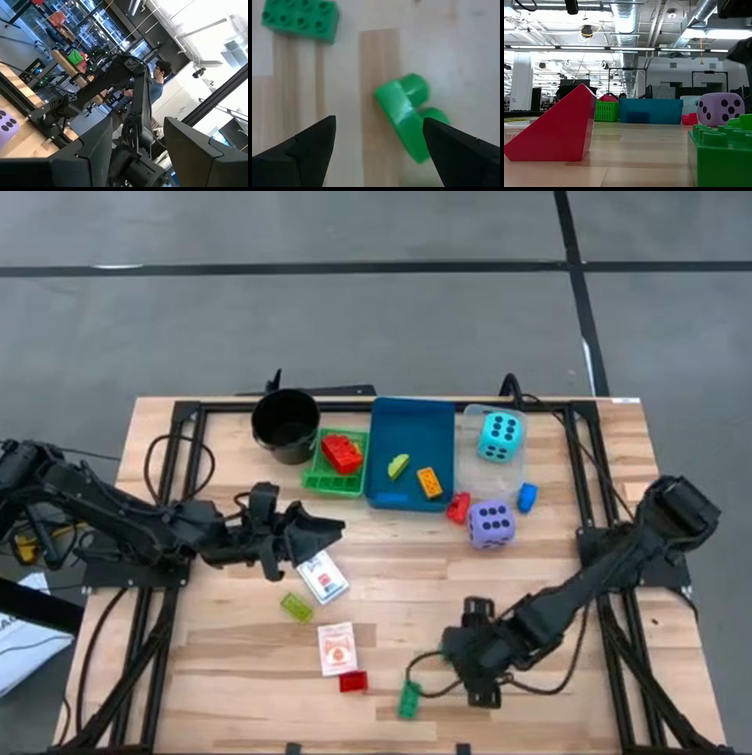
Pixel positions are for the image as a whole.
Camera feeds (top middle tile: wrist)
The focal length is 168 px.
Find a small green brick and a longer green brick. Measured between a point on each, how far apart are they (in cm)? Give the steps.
Small green brick: at (406, 112), depth ≈ 12.9 cm
Longer green brick: at (299, 19), depth ≈ 14.4 cm
Offset across the image ≈ 11.8 cm
Depth offset = 14.4 - 12.9 = 1.5 cm
Total distance = sqrt(offset across the image^2 + depth offset^2) = sqrt(11.8^2 + 1.5^2) = 11.9 cm
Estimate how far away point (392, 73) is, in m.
0.156
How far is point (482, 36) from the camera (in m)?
0.147
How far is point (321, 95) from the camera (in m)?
0.162
